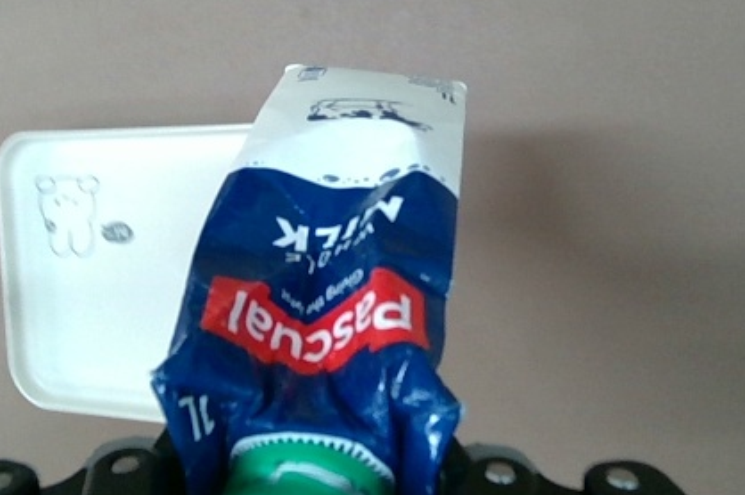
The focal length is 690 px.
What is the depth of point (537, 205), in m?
0.435
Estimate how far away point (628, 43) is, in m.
0.412
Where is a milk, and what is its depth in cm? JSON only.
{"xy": [323, 267], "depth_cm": 15.2}
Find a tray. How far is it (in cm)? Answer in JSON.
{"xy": [90, 267], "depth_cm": 54.2}
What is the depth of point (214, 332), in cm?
13.2
